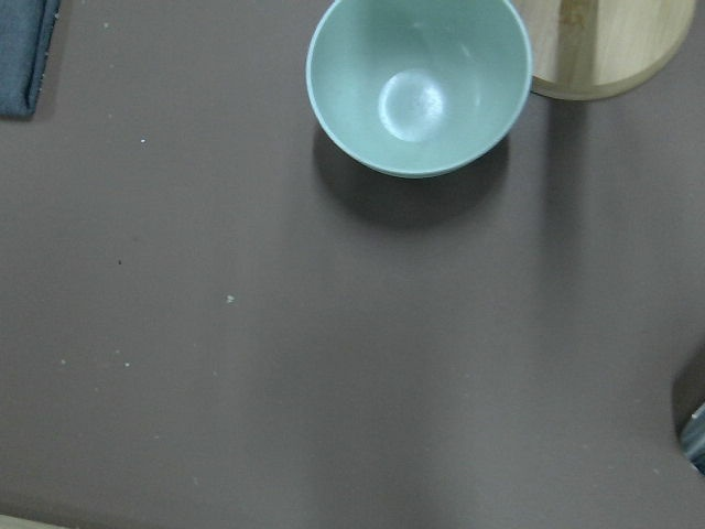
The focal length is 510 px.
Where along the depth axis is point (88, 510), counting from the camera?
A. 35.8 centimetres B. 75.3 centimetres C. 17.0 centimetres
A
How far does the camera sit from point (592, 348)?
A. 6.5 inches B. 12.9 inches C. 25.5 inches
B
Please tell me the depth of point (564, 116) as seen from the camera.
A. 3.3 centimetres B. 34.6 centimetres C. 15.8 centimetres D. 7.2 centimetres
B
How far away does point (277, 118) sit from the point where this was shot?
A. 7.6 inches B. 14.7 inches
B
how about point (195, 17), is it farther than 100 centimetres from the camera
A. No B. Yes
A
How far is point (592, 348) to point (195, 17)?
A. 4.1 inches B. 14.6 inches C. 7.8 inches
B
